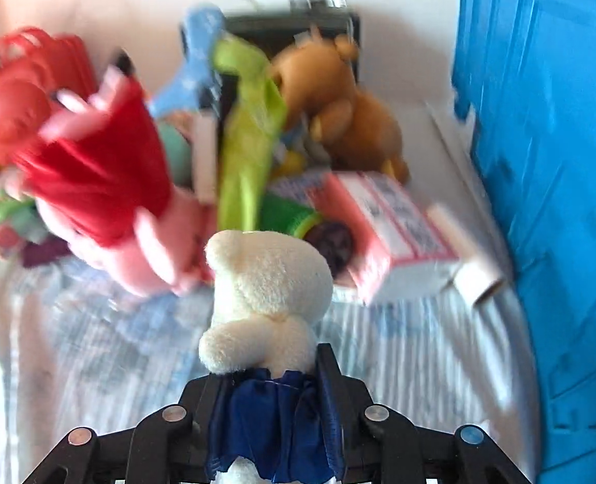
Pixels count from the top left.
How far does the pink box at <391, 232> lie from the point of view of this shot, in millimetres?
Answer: 238 mm.
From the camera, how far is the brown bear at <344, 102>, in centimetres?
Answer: 30 cm.
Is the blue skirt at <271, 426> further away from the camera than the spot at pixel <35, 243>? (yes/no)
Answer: No.
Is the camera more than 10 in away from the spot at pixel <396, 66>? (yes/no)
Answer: Yes.
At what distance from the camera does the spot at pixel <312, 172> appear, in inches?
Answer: 13 in.
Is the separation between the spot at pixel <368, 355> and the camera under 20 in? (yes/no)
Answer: Yes.
